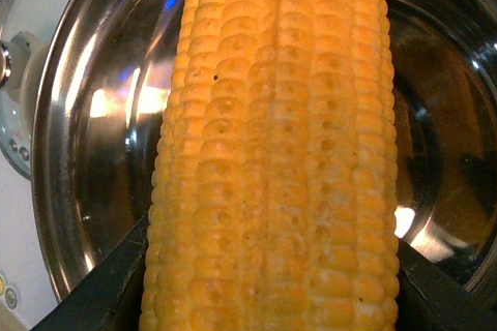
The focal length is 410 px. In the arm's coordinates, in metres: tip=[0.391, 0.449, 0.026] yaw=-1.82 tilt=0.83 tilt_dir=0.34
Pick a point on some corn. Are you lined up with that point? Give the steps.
Corn: pixel (271, 275)
Spot straight below the gripper: (257, 223)
Error right in the picture ≈ 0.018 m
Error up in the picture ≈ -0.006 m
Picture right, in the arm's axes = (cos(yaw), sin(yaw)) = (cos(-1.82), sin(-1.82)) = (-0.247, -0.969)
Picture up, in the arm's axes = (-sin(yaw), cos(yaw)) = (0.969, -0.247)
Move = error right · picture right + error up · picture up = 0.018 · (-0.247, -0.969) + (-0.006) · (0.969, -0.247) = (-0.010, -0.016) m
Target = tip + move = (0.391, 0.449) + (-0.010, -0.016) = (0.381, 0.433) m
Length of the move = √((-0.010)² + (-0.016)²) = 0.019 m
Lined up (within 0.02 m)? 0.019 < 0.02, so yes
